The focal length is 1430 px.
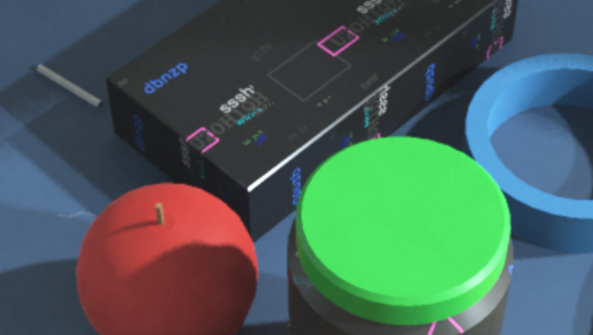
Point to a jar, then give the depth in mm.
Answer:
[396, 303], 456 mm

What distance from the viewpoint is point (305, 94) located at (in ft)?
2.023

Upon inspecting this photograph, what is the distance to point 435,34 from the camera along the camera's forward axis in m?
0.640

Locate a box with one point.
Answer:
(312, 60)

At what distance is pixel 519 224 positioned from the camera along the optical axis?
23.89 inches

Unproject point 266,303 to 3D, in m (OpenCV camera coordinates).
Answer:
(-0.013, 0.056, 0.593)

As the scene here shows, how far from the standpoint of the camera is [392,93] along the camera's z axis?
24.76 inches

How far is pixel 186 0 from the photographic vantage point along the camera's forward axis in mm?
710

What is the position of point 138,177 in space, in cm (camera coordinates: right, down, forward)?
(-7.0, 0.5, 63.7)

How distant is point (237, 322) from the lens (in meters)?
0.551

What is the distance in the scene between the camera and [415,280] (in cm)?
46.0

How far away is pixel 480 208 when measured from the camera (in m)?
0.479
